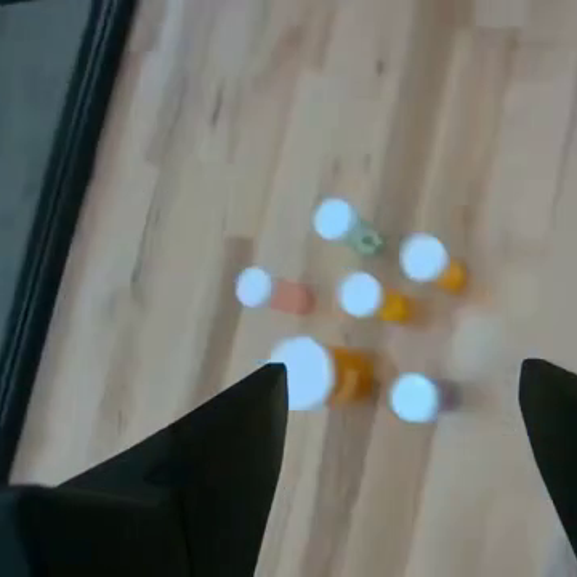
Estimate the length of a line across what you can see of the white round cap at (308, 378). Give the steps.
Actual span: about 4.4 cm
Edges: (292, 338), (319, 405)
Span in the image = sqrt((319 - 292)^2 + (405 - 338)^2) = 72 px
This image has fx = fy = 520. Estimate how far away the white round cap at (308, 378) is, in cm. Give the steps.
Distance = focal length * actual span / span in the image = 520 * 4.4 / 72 = 31.8 cm
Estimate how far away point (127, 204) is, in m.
0.50
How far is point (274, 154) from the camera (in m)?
0.43
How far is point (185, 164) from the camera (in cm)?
47.4
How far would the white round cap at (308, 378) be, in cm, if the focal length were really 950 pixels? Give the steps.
Distance = focal length * actual span / span in the image = 950 * 4.4 / 72 = 58.1 cm
